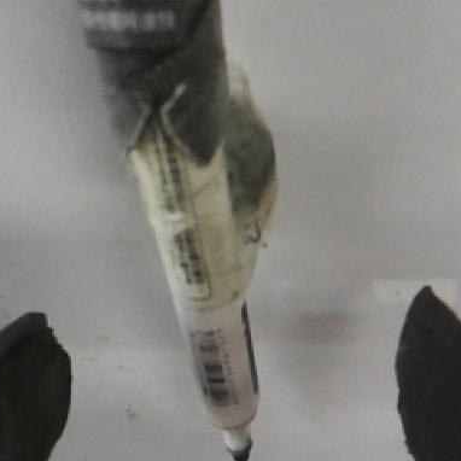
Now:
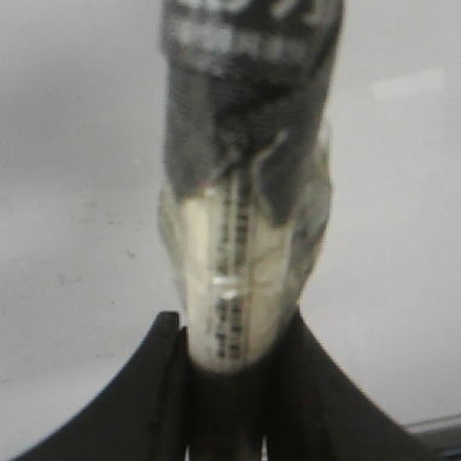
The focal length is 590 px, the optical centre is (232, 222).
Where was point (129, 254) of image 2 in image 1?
[133, 405]
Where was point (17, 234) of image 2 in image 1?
hidden
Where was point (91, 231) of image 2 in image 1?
[97, 367]
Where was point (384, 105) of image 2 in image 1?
out of view
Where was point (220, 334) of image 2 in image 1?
moved
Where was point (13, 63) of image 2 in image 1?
[79, 149]
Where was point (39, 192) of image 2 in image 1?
[54, 306]
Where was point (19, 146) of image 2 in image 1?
[51, 247]
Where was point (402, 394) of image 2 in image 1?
out of view
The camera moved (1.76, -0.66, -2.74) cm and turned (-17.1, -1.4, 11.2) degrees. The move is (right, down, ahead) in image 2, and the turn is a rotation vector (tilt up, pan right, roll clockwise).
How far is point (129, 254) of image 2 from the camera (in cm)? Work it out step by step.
Match in image 1: (133, 405)
Lens distortion: small
Corrected for the turn = (133, 405) rotated by (17.1, 1.4, -11.2) degrees = (171, 237)
Shift in x = 171 − 129 = 42 px
Pixels from centre = 171 − 232 = -61 px
Depth = (focal length × move right − pixels from centre × move ahead) / shift = (590 × 1.76 − (-61) × (-2.74)) / 42 = (1038.4 − 167.14) / 42 = 871.26 / 42 = 20.7 cm
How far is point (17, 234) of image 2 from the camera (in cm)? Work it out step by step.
Match in image 1: hidden, so can't triangulate
Depth by eye ≈ 19.0 cm
